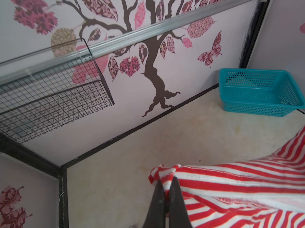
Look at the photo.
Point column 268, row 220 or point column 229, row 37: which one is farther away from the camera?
point column 229, row 37
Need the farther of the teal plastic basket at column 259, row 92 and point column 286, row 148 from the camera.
teal plastic basket at column 259, row 92
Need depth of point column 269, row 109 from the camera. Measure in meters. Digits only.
0.593
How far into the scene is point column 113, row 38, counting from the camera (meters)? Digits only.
0.483
